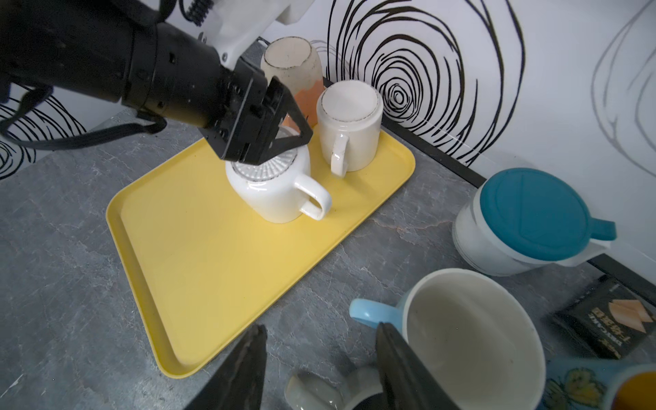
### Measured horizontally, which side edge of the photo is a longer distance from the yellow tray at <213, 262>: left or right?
right

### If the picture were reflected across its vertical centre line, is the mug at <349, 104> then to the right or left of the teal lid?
right

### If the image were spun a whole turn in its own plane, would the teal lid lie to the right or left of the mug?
right

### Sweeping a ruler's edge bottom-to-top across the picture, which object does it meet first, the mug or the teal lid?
the teal lid

